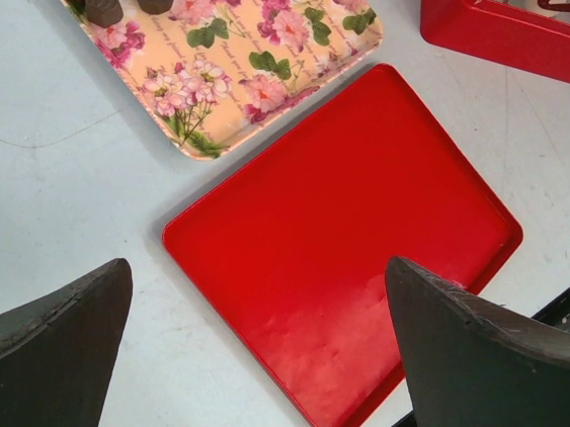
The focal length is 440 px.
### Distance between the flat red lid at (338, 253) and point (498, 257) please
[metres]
~0.149 metres

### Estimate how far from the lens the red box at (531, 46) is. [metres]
~0.403 metres

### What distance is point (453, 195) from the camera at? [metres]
~0.385 metres

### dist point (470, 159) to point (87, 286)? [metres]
~0.369 metres

